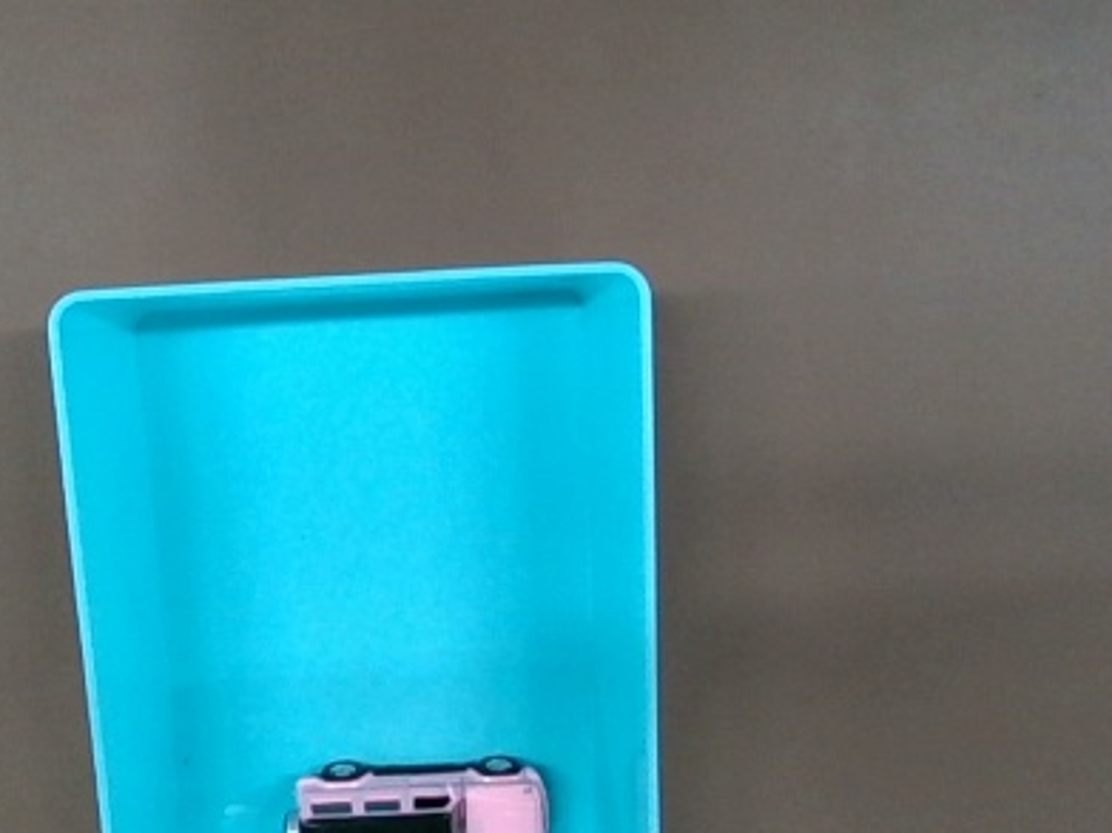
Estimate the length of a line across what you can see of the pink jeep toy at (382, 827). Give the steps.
Actual size ~ 12.7 cm
Opposite edges: (285, 829), (547, 824)
Size in the image = sqrt((547 - 285)**2 + (829 - 824)**2) = 262 px
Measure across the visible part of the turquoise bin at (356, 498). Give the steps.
Actual size ~ 23.7 cm
Opposite edges: (82, 652), (656, 626)
Size in the image = sqrt((656 - 82)**2 + (652 - 626)**2) = 575 px
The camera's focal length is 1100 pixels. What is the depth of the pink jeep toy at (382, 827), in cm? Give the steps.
Depth = focal length * actual size / size in the image = 1100 * 12.7 / 262 = 53.3 cm
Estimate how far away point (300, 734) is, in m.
0.56
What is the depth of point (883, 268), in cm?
52.2
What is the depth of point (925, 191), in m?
0.52
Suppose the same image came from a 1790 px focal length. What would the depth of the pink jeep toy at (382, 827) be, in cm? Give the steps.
Depth = focal length * actual size / size in the image = 1790 * 12.7 / 262 = 86.8 cm
